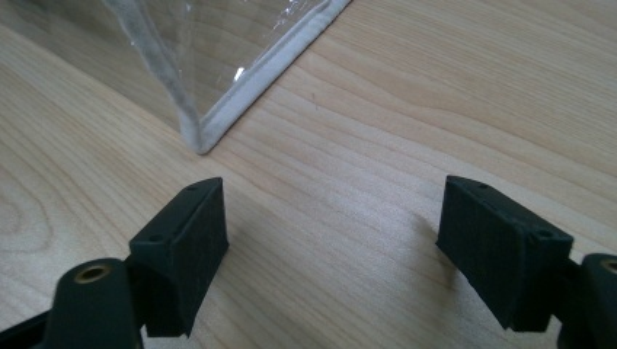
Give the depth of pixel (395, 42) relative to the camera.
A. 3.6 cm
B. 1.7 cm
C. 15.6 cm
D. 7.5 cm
C. 15.6 cm
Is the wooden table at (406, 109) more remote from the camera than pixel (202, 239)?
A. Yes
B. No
A. Yes
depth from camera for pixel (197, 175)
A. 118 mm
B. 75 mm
A. 118 mm
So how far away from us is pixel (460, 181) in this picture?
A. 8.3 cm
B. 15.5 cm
A. 8.3 cm
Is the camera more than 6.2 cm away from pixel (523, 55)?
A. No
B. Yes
B. Yes
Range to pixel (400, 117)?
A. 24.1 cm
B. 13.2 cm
B. 13.2 cm
